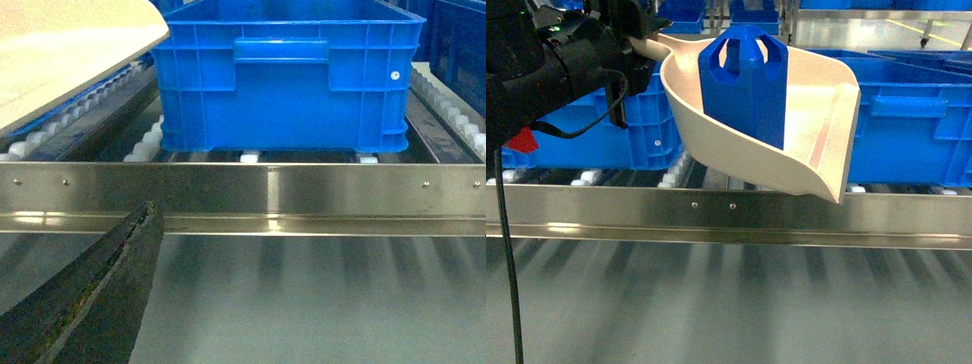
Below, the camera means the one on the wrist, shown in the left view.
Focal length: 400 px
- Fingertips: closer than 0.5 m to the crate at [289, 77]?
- yes
